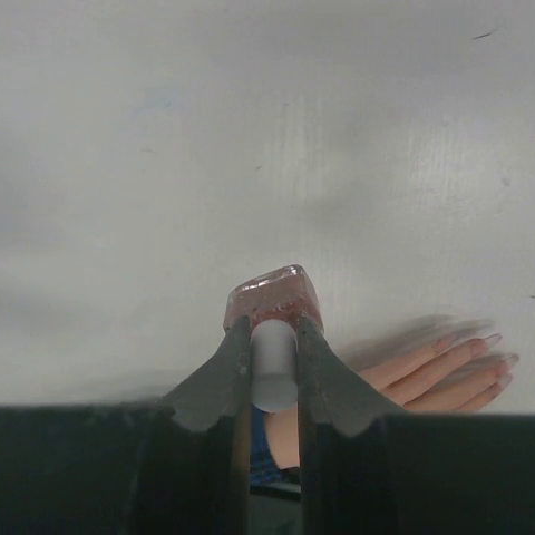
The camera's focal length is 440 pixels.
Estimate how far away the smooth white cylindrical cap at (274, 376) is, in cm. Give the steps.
True size ~ 2.9 cm
Endpoints: (273, 320), (275, 411)
Size in the image = sqrt((275 - 273)**2 + (411 - 320)**2) = 91 px
Distance = focal length * true size / size in the image = 440 * 2.9 / 91 = 14.0 cm
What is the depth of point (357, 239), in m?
0.312
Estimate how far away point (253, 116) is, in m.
0.297
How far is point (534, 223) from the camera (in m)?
0.287
